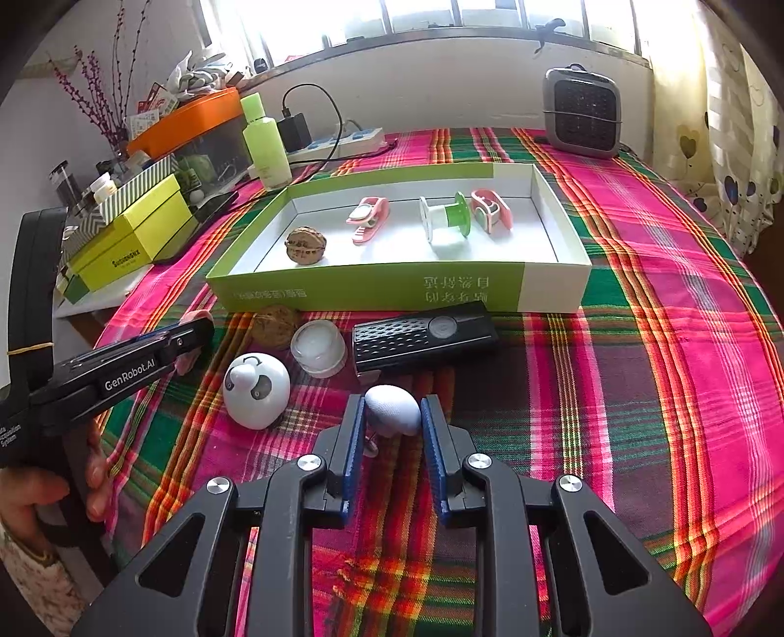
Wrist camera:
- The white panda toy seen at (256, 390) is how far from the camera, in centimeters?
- 13.8 cm
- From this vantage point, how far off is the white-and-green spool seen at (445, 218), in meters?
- 0.200 m
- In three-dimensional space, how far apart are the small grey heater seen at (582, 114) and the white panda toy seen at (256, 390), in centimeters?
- 48.2 cm
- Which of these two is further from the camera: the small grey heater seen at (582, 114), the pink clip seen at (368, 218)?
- the small grey heater
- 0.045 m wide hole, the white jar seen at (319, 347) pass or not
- yes
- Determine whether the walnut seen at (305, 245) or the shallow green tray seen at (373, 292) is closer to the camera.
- the shallow green tray
